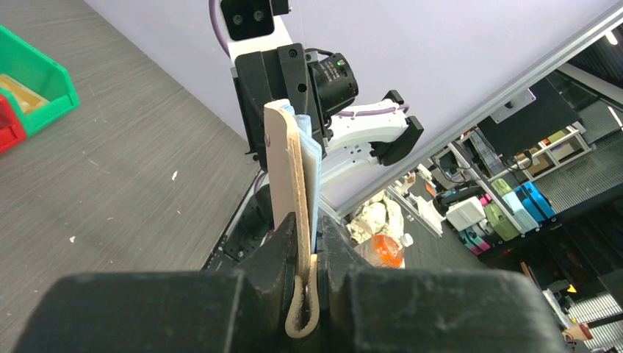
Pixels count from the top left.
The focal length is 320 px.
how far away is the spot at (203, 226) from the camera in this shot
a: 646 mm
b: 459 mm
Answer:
a
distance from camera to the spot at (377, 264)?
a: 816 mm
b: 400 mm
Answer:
a
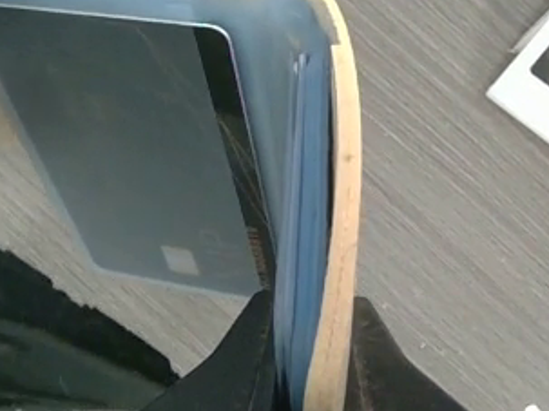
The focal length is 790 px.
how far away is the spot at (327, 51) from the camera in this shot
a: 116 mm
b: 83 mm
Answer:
a
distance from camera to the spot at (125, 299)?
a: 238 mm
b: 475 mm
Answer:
b
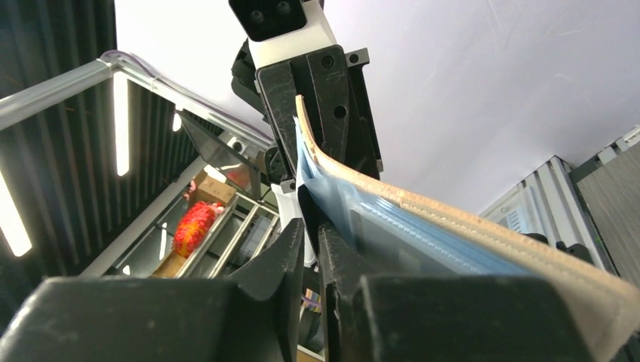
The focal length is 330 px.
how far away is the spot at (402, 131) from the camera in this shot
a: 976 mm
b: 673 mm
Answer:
b
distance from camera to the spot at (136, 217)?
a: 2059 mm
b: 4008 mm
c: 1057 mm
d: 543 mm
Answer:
b
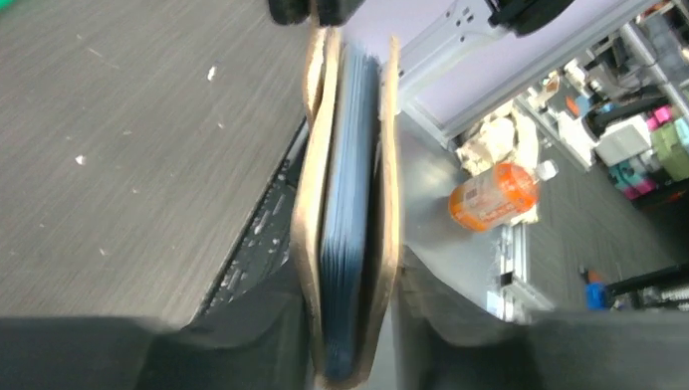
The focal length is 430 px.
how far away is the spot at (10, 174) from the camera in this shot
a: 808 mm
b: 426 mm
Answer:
b
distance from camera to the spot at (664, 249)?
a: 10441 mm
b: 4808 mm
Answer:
b
